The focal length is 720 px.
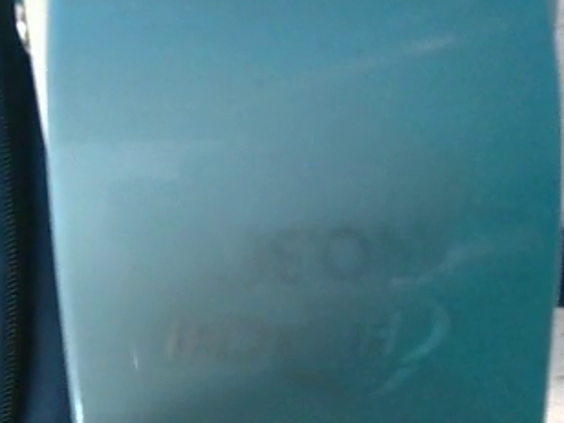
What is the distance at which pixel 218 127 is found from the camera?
4.9cm

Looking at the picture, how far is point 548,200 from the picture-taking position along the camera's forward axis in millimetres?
50

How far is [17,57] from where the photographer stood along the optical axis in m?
0.214

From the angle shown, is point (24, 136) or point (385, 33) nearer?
point (385, 33)

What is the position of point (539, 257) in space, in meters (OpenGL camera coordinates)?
(0.018, -0.003, -0.050)

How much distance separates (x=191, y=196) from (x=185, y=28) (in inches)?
0.44

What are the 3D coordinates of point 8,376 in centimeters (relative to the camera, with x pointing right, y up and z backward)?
(-8.0, -4.8, -20.6)

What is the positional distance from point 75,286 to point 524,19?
36mm

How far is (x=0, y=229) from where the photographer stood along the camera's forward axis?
208mm

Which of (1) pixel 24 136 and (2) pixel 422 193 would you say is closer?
(2) pixel 422 193

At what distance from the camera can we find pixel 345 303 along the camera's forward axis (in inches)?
1.95

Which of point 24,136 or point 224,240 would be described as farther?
point 24,136

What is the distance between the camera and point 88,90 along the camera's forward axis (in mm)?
49

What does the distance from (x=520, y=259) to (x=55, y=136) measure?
0.033 meters

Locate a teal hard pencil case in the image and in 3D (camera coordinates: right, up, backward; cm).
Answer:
[297,314], at (0.1, -0.7, -5.0)

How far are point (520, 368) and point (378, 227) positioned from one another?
0.015 meters

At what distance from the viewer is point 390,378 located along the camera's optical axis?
5.0 cm

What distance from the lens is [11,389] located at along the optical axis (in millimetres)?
208
